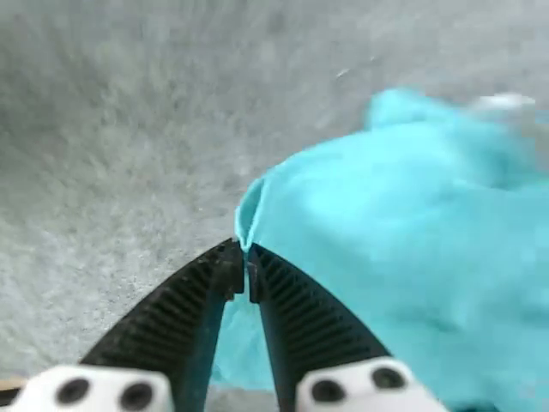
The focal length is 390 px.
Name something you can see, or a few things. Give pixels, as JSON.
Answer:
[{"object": "crumpled teal shirt", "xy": [385, 258]}]

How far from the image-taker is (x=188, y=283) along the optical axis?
4.35 inches

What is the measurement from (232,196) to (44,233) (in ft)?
0.28

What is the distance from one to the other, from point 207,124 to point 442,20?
0.327 ft

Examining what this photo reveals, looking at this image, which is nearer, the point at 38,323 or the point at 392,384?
the point at 392,384

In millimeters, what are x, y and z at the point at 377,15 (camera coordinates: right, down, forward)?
(41, -70, 148)

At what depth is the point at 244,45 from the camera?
0.15m

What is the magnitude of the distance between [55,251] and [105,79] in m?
0.08

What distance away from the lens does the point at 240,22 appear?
5.77 inches

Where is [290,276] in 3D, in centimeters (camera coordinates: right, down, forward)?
(0.6, 2.3, 11.7)

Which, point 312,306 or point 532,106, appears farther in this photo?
point 532,106

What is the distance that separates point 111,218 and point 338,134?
105 millimetres

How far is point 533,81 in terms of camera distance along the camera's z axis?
0.16 metres

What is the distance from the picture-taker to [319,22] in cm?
14.8

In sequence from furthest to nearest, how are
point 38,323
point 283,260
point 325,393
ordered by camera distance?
point 38,323 > point 283,260 > point 325,393

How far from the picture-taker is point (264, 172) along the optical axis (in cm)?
16.8

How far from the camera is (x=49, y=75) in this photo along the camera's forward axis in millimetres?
151

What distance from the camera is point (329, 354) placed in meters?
0.09
